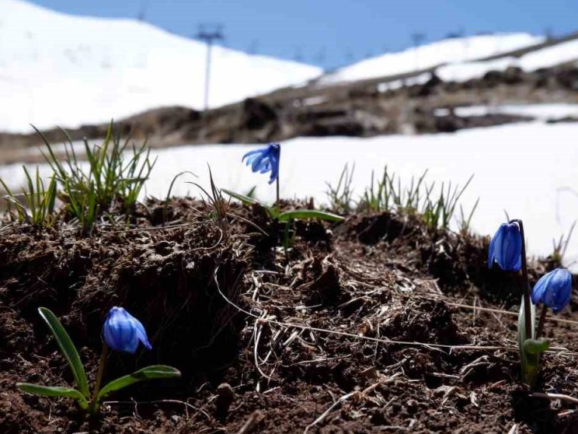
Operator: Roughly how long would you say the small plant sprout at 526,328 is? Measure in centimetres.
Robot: Approximately 9.4 centimetres.
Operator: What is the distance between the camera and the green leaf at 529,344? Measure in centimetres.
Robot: Approximately 40.2 centimetres.
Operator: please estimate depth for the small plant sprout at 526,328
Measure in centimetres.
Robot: Approximately 42.7 centimetres.
